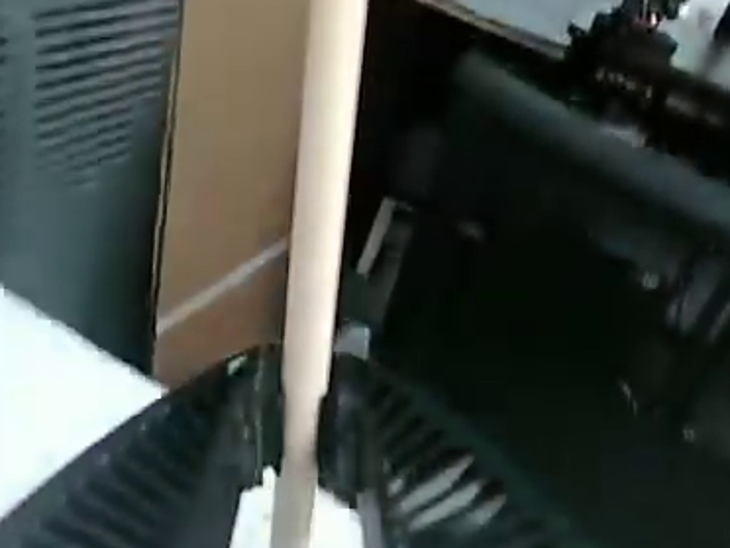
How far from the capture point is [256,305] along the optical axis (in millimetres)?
1494

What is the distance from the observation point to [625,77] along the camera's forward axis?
1.161 metres

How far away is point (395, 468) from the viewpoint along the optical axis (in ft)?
0.350

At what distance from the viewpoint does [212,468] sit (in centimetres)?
10.5

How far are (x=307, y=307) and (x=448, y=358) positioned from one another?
1.863ft

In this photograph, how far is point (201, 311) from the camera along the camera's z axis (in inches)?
52.61

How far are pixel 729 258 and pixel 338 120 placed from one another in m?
0.417

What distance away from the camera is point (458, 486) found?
0.104 meters

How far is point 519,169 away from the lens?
528mm

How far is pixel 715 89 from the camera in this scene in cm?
112.7

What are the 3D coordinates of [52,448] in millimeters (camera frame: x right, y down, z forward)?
(-145, 81, 411)

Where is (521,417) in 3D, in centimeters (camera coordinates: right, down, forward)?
(11.7, 10.7, 67.7)

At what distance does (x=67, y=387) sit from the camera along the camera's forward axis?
0.442 meters

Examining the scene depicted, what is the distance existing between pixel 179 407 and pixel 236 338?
1.389 meters

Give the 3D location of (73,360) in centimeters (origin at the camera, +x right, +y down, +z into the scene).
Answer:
(-15.1, 4.5, 45.8)
